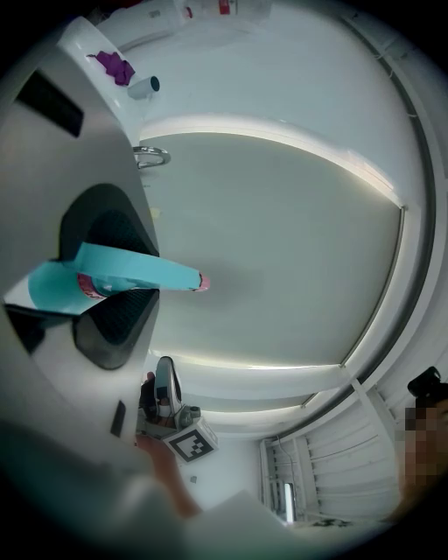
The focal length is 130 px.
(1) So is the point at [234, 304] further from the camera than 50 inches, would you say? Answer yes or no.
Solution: No.
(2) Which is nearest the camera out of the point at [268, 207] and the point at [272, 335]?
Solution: Pretty sure it's the point at [268, 207].
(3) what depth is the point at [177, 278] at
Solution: Approximately 3.7 inches.
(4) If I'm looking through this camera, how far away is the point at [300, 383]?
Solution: It's 34.7 inches away.
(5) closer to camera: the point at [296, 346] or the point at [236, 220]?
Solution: The point at [236, 220], by the look of it.
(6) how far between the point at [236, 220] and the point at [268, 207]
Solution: Around 6.4 inches.
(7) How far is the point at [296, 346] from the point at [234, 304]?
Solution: About 25.3 inches apart.
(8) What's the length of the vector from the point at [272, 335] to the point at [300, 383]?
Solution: About 24.3 inches apart.
